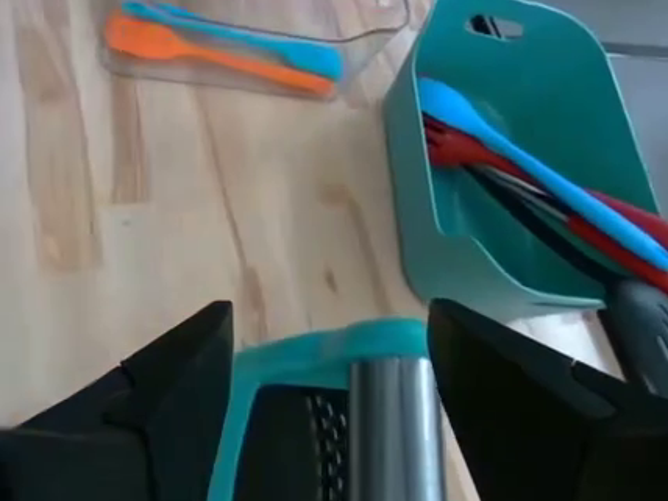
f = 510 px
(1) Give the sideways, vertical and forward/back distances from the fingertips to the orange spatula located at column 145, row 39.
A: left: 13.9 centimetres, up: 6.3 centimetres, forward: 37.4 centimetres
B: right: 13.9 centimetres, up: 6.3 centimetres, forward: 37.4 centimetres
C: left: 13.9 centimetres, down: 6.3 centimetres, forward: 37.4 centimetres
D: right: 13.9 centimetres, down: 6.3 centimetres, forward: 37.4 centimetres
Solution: A
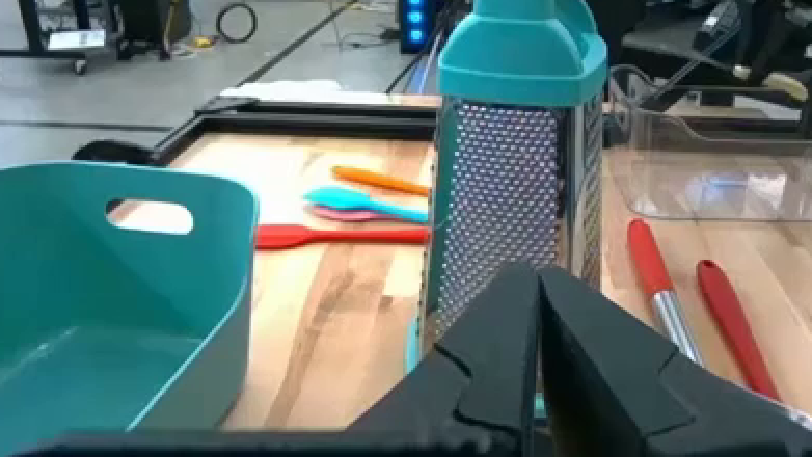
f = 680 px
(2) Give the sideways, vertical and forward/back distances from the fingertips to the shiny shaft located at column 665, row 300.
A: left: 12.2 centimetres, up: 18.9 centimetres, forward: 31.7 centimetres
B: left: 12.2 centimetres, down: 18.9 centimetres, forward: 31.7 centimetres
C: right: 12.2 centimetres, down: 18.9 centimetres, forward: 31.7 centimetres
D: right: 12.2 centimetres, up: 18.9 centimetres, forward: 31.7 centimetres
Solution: C
